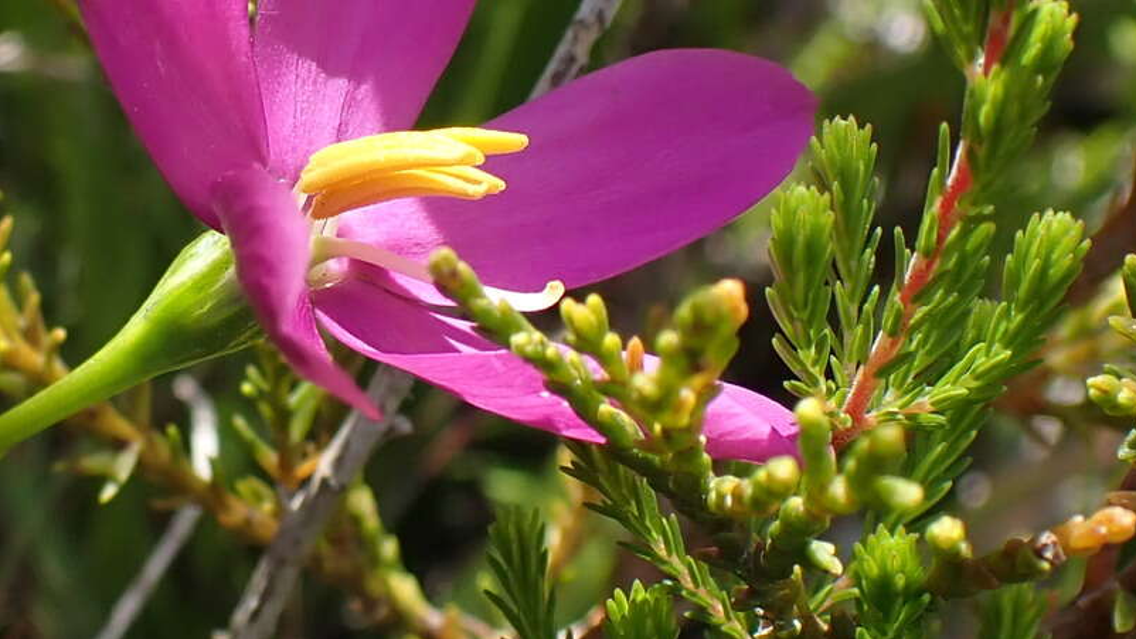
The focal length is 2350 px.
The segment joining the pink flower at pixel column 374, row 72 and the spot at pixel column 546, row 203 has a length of 0.01 metres.
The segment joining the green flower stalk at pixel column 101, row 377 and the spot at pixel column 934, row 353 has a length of 0.03 metres.
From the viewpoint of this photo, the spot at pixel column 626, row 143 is 0.09 metres away.
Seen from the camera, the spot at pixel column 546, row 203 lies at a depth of 0.09 metres.
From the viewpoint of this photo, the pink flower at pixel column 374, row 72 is 0.10 metres away.
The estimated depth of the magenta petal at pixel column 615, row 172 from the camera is 0.09 metres.
